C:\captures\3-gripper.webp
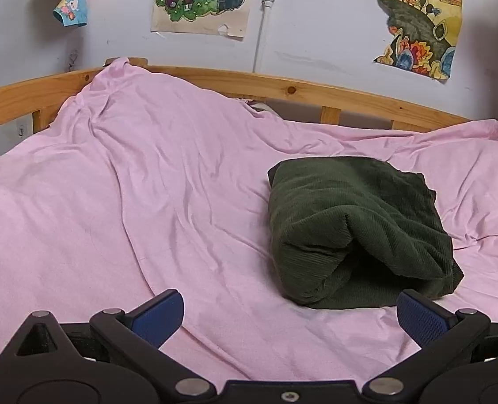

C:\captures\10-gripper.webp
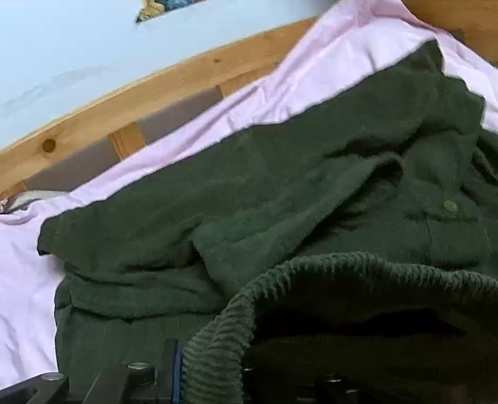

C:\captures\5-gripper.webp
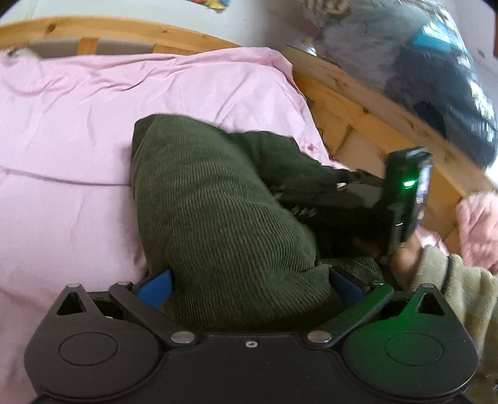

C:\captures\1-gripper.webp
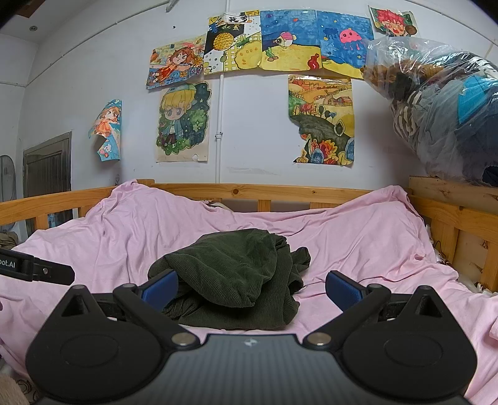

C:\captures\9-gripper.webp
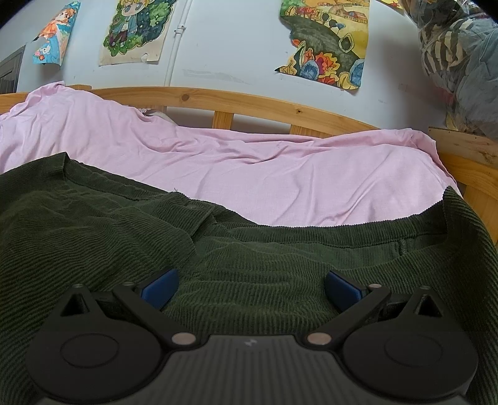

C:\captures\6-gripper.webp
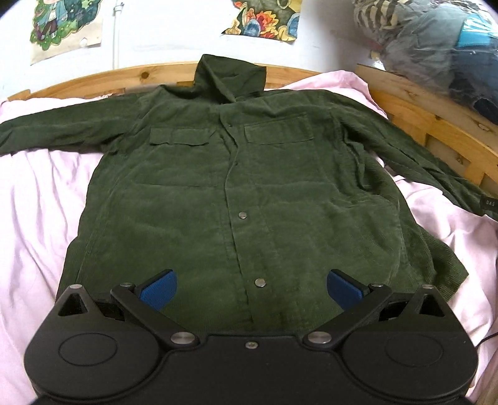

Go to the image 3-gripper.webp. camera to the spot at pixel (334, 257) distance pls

It's about 32.1 centimeters away.

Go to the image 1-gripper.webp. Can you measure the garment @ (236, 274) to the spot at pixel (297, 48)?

Roughly 92.1 centimeters in a straight line.

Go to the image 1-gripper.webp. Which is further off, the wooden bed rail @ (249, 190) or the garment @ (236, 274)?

That would be the wooden bed rail.

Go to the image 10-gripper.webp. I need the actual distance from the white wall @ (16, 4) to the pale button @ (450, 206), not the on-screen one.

Around 65.2 centimeters, point to point.

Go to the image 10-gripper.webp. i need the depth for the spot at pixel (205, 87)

About 62.2 centimeters.

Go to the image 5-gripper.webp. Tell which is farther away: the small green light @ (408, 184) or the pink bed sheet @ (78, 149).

Probably the pink bed sheet.

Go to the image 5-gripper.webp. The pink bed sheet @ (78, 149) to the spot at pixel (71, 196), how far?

Roughly 7.8 centimeters in a straight line.

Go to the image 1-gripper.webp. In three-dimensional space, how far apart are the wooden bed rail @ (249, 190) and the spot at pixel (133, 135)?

I'd say 66.4 centimeters.

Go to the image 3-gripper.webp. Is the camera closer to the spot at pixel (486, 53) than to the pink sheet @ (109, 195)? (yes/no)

No

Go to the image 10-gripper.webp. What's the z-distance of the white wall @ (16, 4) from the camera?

The white wall @ (16, 4) sits about 49.8 centimeters away.

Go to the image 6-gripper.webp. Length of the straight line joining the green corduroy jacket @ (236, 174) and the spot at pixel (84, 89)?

About 49.7 centimeters, straight-line.

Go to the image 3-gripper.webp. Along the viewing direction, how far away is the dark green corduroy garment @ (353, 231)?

Roughly 30.5 centimeters.

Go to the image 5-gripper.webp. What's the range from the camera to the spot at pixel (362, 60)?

Roughly 41.2 centimeters from the viewpoint.

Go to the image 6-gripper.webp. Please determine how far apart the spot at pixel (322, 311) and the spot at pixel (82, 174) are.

I get 45.2 centimeters.

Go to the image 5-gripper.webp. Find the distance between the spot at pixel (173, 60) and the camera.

The camera is 43.5 centimeters from the spot at pixel (173, 60).

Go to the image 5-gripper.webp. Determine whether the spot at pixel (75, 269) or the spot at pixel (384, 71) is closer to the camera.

Pretty sure it's the spot at pixel (75, 269).

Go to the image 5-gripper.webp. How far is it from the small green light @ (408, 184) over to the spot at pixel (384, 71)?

About 42.2 centimeters apart.

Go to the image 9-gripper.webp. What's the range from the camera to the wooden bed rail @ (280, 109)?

The camera is 52.6 centimeters from the wooden bed rail @ (280, 109).

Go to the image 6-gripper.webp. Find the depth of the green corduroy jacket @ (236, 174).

Roughly 40.9 centimeters.

